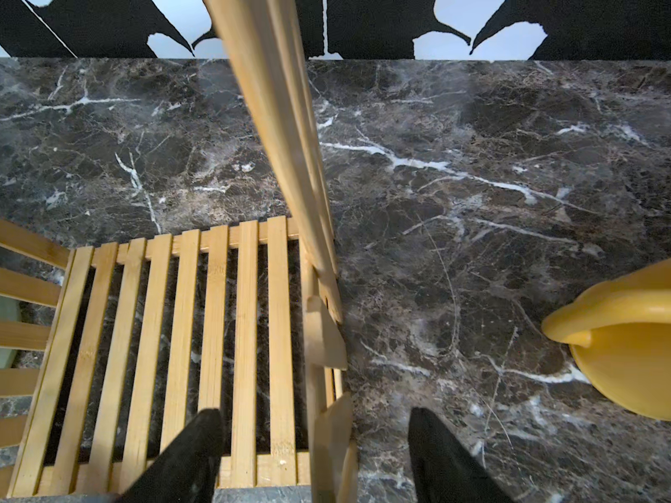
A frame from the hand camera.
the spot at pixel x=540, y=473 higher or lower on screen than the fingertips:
lower
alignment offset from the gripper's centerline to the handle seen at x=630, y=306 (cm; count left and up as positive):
(-16.0, 0.4)
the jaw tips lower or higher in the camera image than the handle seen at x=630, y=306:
lower
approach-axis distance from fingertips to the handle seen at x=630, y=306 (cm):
5.5
